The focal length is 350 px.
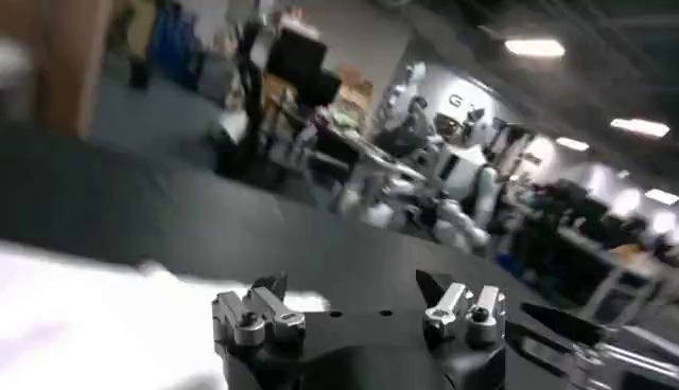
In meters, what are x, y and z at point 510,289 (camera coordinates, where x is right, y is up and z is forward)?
(0.339, -0.185, 0.678)

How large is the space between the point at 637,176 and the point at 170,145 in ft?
21.76

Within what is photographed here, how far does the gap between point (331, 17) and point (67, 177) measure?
715.0 cm

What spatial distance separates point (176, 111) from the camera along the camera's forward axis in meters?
4.12

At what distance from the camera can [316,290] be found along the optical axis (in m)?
0.40

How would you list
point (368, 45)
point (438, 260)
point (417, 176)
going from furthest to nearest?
1. point (368, 45)
2. point (417, 176)
3. point (438, 260)

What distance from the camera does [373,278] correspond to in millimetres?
489

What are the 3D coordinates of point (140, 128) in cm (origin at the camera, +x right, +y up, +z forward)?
(-175.0, 59.2, 310.4)

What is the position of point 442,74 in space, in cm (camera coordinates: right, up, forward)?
(206.0, 234.3, 678.5)

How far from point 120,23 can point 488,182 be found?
603.7 cm

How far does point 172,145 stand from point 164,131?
12.75 inches

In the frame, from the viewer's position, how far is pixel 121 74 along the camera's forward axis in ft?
15.17

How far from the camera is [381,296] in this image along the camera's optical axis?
1.479 feet

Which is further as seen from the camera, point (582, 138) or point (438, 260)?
point (582, 138)

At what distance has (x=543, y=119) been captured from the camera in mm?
5903

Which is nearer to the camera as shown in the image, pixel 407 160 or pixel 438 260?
pixel 438 260

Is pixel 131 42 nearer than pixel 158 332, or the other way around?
pixel 158 332

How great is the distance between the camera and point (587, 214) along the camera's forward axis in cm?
381.7

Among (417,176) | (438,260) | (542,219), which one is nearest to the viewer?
(438,260)

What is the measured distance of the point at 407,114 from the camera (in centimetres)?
292.3

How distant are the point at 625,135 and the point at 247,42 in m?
5.86

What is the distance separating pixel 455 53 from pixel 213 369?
7.40 m

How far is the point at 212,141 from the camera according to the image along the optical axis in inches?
144.94
